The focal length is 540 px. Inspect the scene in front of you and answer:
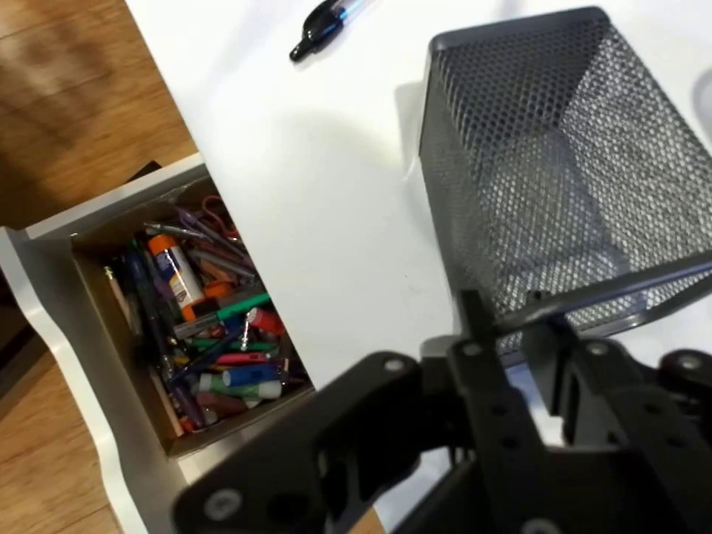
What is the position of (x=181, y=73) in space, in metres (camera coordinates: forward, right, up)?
(0.264, -0.081, 0.091)

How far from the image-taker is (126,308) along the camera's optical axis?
1.918ft

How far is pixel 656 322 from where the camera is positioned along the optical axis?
0.248m

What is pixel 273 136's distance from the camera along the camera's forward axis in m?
0.260

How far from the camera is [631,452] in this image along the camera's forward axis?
8.6cm

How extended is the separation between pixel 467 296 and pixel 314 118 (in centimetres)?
14.1

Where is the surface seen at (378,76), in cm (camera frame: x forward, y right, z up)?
(26.5, 1.1, 9.3)

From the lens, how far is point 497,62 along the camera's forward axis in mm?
184

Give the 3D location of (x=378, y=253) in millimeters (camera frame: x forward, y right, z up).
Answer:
(253, 11, 6)

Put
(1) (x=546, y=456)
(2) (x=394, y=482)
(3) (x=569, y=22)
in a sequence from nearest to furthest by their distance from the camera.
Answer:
(1) (x=546, y=456), (2) (x=394, y=482), (3) (x=569, y=22)

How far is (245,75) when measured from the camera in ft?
0.867

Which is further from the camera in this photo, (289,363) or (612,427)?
(289,363)

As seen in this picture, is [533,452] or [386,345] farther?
[386,345]

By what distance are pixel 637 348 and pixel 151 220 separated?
0.496 m

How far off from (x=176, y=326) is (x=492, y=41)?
1.562 feet

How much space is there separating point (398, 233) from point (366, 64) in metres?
0.085

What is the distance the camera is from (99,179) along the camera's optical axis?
1.056m

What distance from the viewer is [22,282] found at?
0.518 metres

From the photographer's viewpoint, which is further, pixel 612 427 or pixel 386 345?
pixel 386 345

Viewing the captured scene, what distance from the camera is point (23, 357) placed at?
903mm

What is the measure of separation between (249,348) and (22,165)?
736mm

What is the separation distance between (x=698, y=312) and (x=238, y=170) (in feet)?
0.750

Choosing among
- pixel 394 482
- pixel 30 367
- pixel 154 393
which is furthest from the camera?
pixel 30 367
